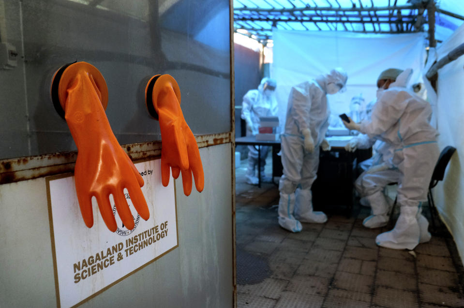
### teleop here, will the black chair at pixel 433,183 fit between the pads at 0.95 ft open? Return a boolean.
false

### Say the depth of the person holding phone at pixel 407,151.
Its depth is about 12.9 ft.

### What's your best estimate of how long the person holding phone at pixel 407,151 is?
5.1 ft end to end.

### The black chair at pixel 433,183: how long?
Approximately 3.0 ft.

